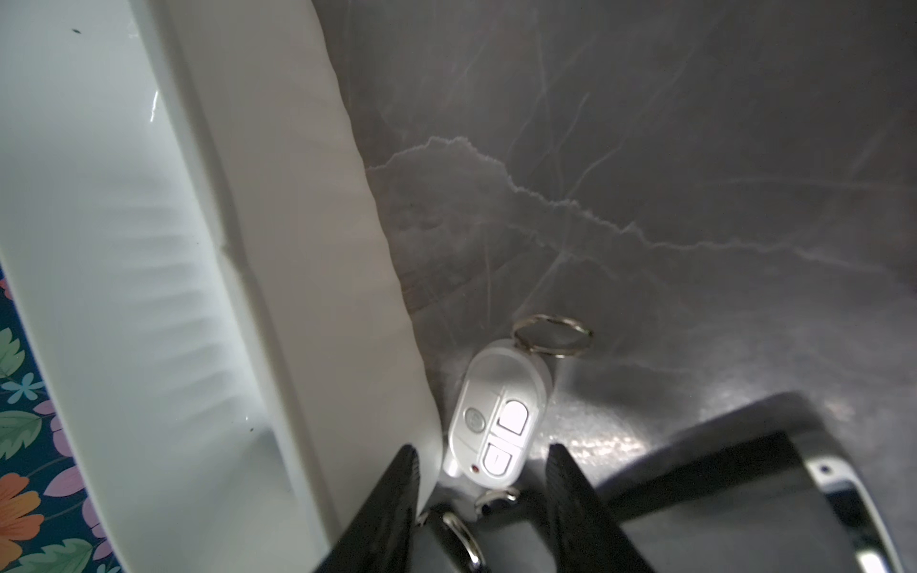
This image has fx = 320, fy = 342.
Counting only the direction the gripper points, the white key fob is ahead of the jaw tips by 2 centimeters.
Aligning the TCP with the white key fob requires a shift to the right.
